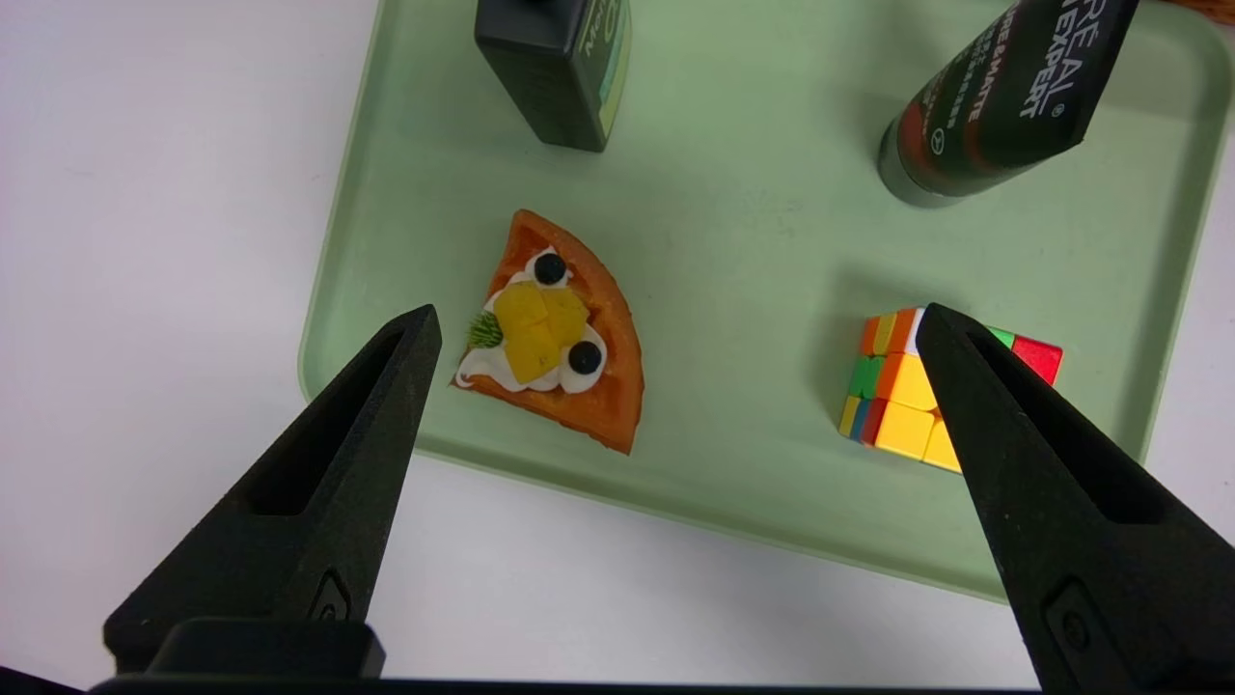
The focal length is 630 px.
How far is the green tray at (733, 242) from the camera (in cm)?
28.6
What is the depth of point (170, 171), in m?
0.32
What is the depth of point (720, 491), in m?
0.29
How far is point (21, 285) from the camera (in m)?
0.32
